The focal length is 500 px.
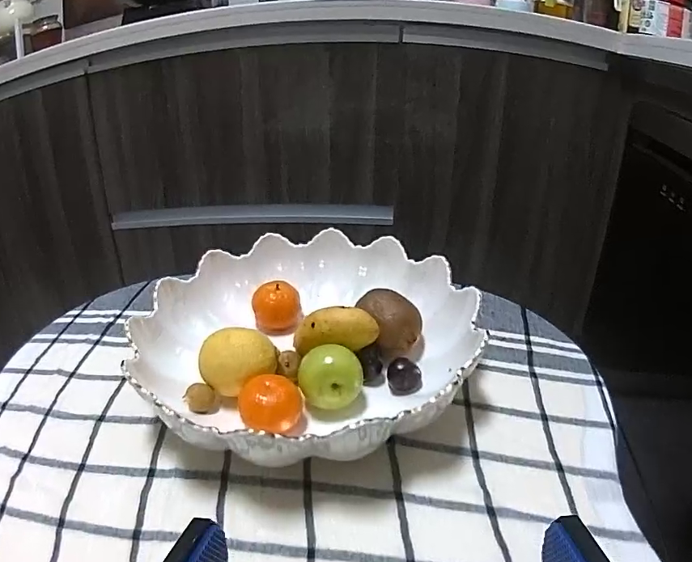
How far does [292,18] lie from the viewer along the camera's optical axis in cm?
73.6

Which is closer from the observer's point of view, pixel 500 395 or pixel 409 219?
pixel 500 395

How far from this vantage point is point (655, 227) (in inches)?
25.11

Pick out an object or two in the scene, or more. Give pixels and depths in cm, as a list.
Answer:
- dark plum (403, 374): 36.9 cm
- green apple (329, 377): 34.3 cm
- white scalloped bowl (441, 284): 43.2 cm
- checked cloth (296, 559): 25.8 cm
- mango (336, 328): 36.6 cm
- lemon (237, 360): 35.1 cm

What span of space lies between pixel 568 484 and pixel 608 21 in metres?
1.044

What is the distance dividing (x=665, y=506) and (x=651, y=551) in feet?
1.300

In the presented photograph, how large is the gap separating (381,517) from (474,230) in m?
0.696

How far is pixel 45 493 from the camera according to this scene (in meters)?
0.295

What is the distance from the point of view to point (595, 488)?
0.291 metres

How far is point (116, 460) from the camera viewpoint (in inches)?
12.89

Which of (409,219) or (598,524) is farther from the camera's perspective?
(409,219)

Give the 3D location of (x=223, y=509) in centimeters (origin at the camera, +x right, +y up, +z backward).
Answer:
(-8.2, -14.4, -29.2)

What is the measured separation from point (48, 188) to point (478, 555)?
1.057 metres

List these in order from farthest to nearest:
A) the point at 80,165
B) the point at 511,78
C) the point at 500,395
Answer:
the point at 80,165
the point at 511,78
the point at 500,395

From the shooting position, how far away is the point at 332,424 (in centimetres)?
34.8

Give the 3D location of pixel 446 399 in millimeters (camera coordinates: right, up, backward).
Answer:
(61, -71, -293)

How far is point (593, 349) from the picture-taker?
2.815 feet

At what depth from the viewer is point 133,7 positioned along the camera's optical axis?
0.966m
